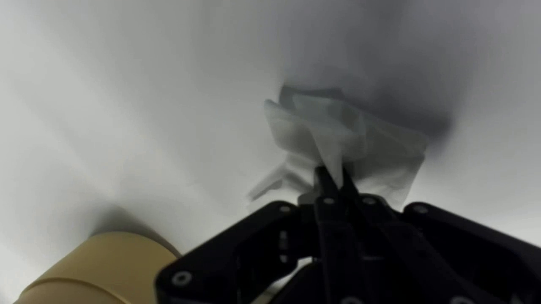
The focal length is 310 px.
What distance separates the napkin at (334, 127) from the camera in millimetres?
159 millimetres.

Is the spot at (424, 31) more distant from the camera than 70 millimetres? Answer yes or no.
Yes.

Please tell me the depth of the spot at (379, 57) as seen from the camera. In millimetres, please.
147 millimetres.

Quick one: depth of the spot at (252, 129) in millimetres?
171 millimetres.

